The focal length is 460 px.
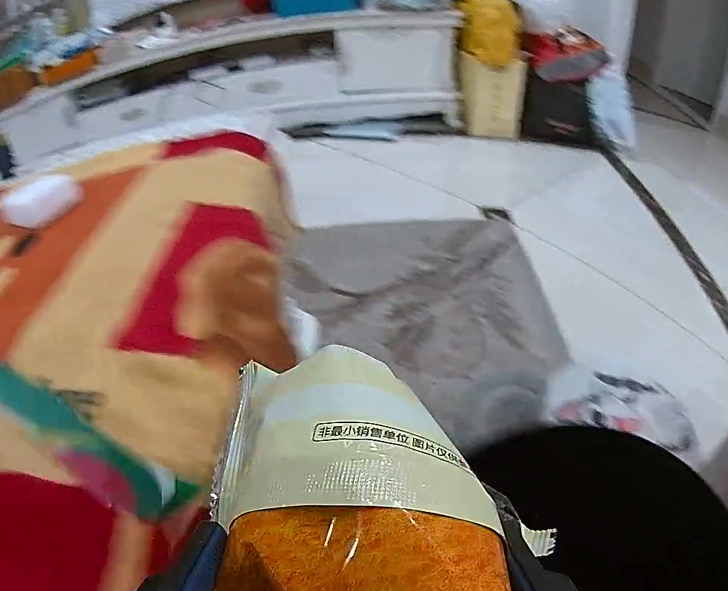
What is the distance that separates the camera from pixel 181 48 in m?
1.439

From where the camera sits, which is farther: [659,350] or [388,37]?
[388,37]

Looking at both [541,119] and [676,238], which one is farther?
[541,119]

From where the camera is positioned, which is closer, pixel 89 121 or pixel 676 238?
pixel 676 238

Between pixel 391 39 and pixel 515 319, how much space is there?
1137 mm

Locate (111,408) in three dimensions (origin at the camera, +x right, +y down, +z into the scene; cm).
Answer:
(-12.5, 5.0, 19.9)

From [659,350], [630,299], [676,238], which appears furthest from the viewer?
[676,238]

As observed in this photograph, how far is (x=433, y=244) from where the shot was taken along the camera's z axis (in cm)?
111.8

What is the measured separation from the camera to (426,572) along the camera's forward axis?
7.3 cm

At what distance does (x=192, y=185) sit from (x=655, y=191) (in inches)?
64.27

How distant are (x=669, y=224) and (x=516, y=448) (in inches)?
56.67

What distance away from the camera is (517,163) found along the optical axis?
1484 millimetres

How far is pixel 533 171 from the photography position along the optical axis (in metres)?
1.451

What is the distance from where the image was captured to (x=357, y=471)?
0.092 metres

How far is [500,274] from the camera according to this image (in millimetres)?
1027

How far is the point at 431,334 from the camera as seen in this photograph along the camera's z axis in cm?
88.8

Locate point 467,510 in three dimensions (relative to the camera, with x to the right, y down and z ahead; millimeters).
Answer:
(23, 45, 88)

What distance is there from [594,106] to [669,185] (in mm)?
408

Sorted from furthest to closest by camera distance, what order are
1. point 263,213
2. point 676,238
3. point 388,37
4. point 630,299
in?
1. point 388,37
2. point 676,238
3. point 630,299
4. point 263,213

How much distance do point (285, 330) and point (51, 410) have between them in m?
0.148

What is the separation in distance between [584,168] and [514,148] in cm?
26.3

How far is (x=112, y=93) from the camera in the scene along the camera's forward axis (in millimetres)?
1594

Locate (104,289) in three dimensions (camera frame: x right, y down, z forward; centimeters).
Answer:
(-16.8, -1.2, 27.0)
